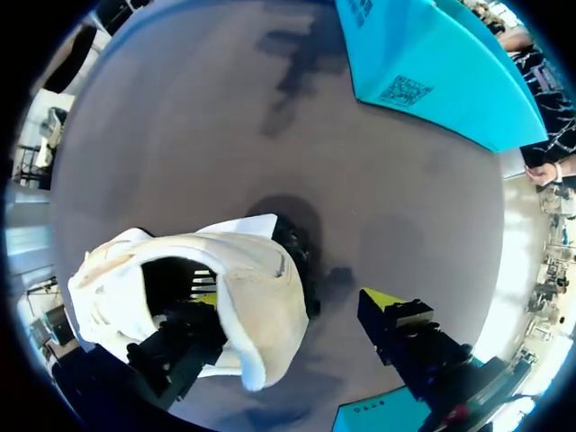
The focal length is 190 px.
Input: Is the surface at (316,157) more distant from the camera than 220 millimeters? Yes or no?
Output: No.
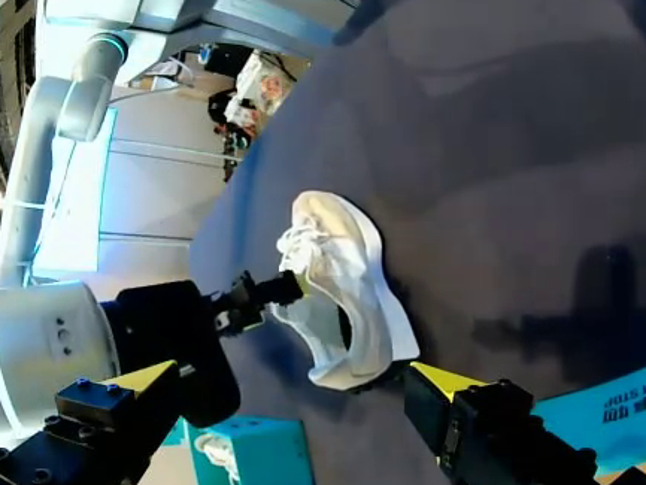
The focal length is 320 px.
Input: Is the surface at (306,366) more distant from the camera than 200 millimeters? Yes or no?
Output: Yes.
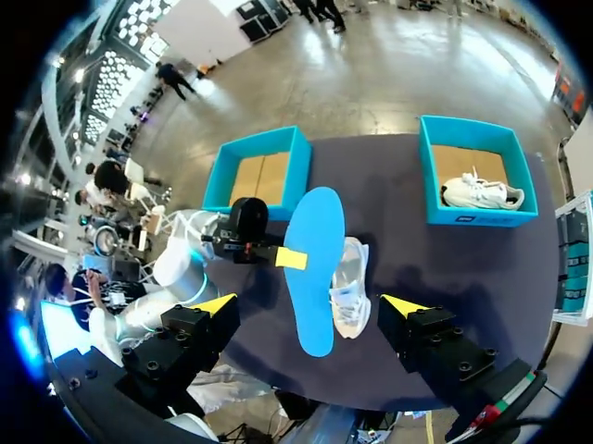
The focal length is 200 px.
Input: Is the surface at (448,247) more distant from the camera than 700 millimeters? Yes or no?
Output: No.
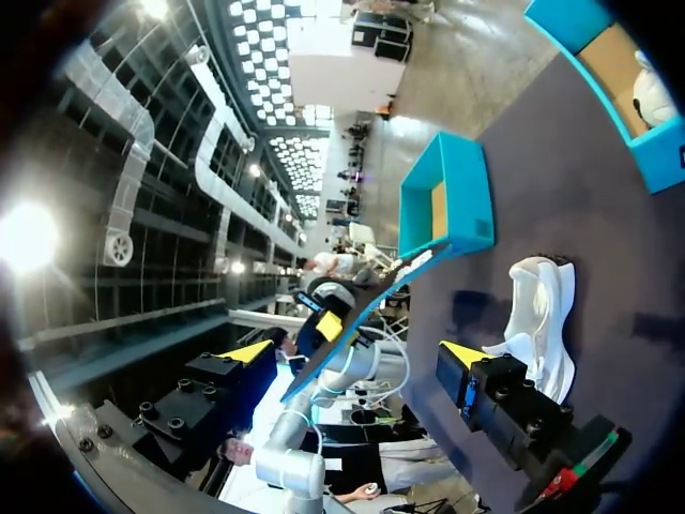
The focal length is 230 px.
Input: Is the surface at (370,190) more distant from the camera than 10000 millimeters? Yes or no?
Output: No.
